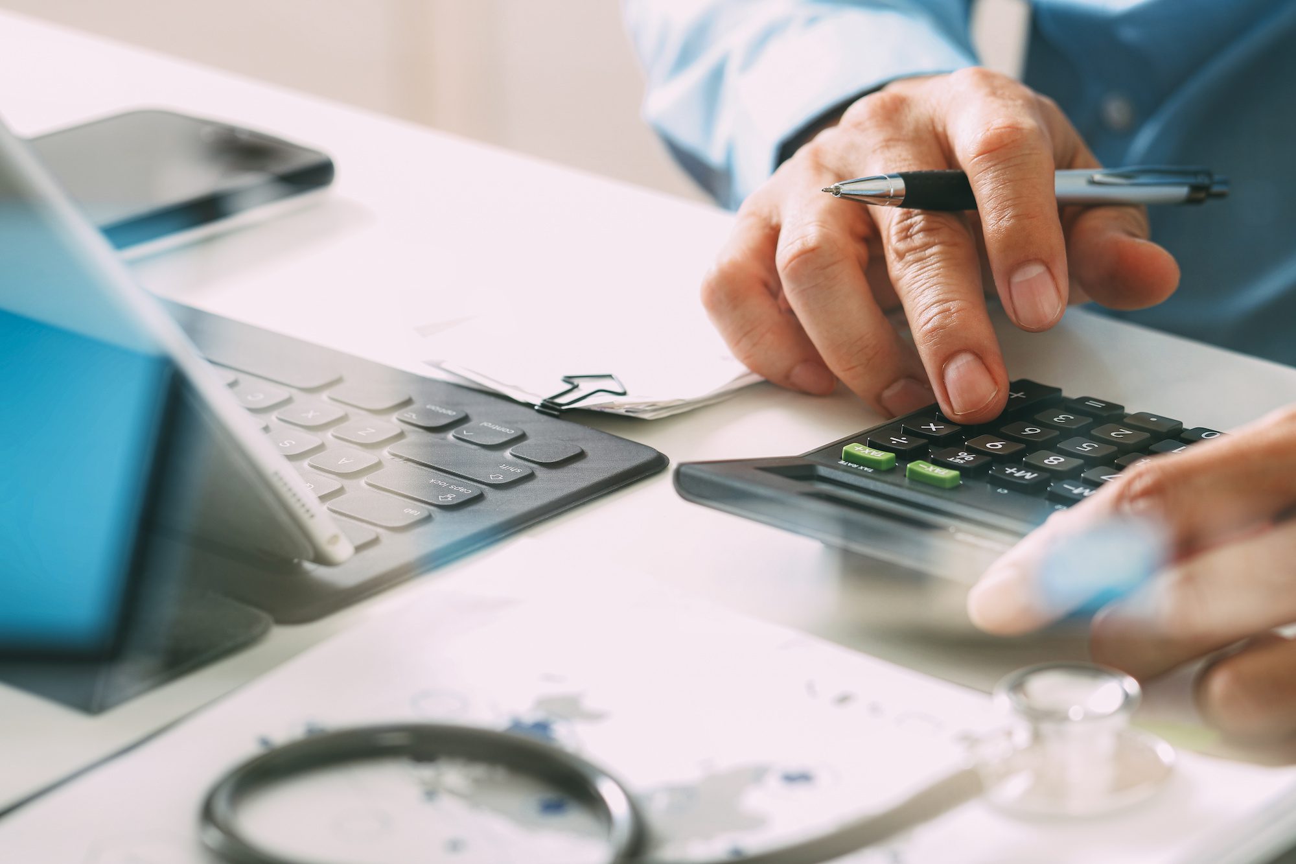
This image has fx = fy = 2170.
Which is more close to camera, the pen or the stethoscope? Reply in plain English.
Looking at the pen and the stethoscope, what sits nearer the lens is the stethoscope.
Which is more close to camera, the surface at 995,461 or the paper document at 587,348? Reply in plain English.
Looking at the surface at 995,461 and the paper document at 587,348, what sits nearer the lens is the surface at 995,461.
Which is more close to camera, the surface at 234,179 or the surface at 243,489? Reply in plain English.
Looking at the surface at 234,179 and the surface at 243,489, what sits nearer the lens is the surface at 243,489.
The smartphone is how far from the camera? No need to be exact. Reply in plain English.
From the viewpoint of this photo, the smartphone is 0.88 meters away.
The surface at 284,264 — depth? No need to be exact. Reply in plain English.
From the look of it, the surface at 284,264 is 0.84 meters from the camera.
